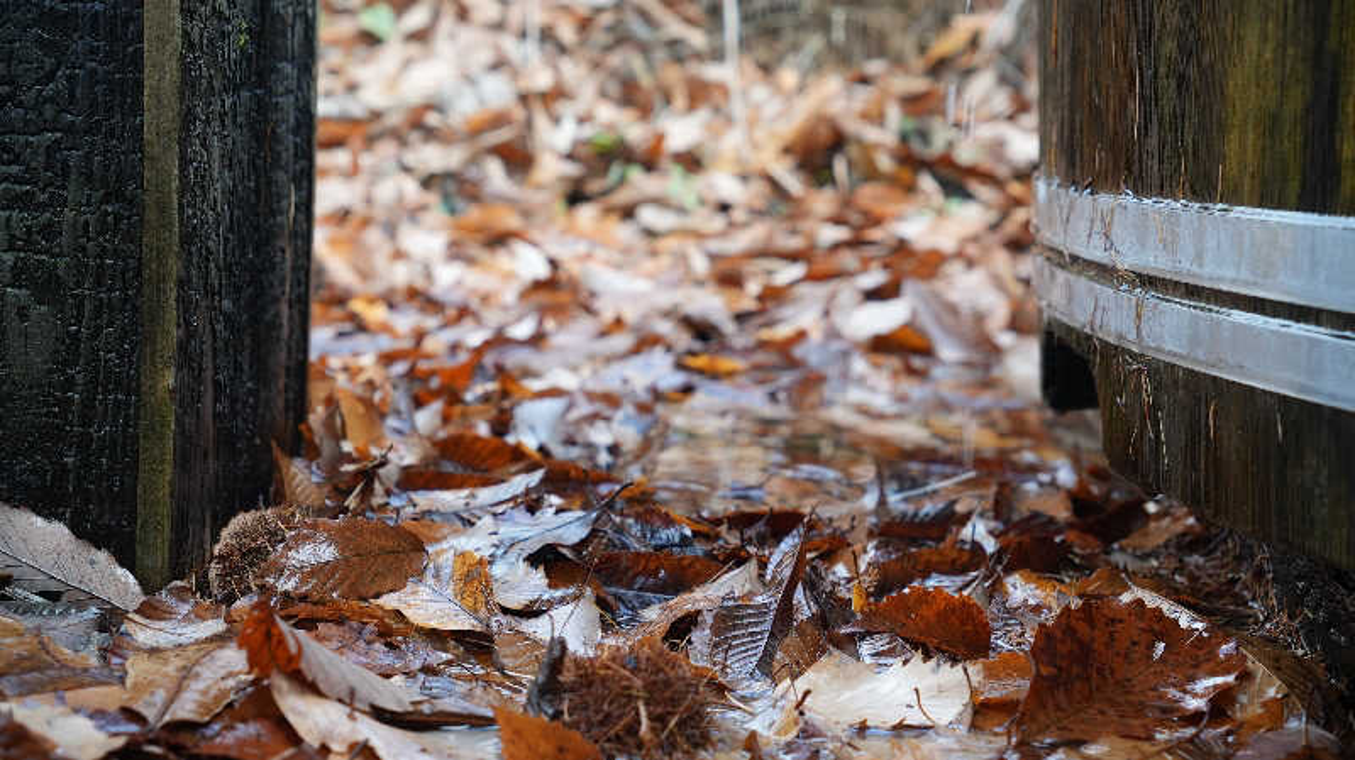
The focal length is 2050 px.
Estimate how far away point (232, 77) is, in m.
0.902
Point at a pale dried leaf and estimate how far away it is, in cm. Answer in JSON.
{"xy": [884, 693], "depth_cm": 81.5}
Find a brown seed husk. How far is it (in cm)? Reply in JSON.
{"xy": [246, 550], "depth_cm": 88.9}
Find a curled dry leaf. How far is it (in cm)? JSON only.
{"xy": [1122, 674], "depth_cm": 81.1}
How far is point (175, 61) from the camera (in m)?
0.846
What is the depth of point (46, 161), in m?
0.846
